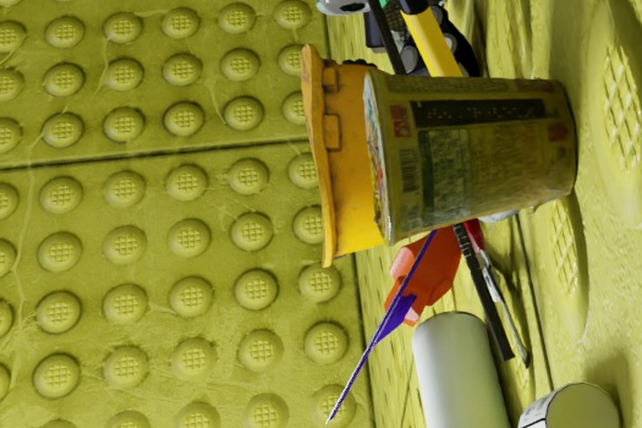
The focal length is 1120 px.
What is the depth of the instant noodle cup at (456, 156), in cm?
63.2
